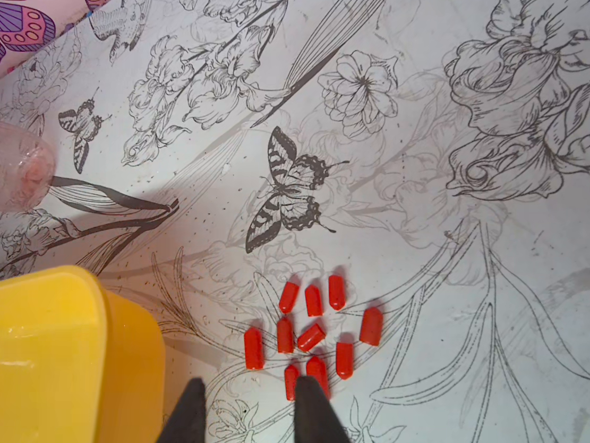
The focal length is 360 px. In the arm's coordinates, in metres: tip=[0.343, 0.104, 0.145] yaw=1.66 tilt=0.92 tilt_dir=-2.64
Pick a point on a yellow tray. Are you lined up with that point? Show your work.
Yellow tray: at (37, 341)
Spot straight below the gripper: (363, 365)
Error right in the image ≈ -0.267 m
Error up in the image ≈ 0.010 m
Image right, in the arm's axes = (cos(yaw), sin(yaw)) = (cos(1.66), sin(1.66)) = (-0.089, 0.996)
Image up, in the arm's axes = (-sin(yaw), cos(yaw)) = (-0.996, -0.089)
Move = error right × image right + error up × image up = -0.267 × (-0.089, 0.996) + 0.010 × (-0.996, -0.089) = (0.014, -0.267) m
New position = tip + move = (0.343, 0.104) + (0.014, -0.267) = (0.357, -0.163) m
Length of the move = √(0.014² + (-0.267)²) = 0.267 m
Lined up (within 0.02 m)? 0.267 ≥ 0.02, so no
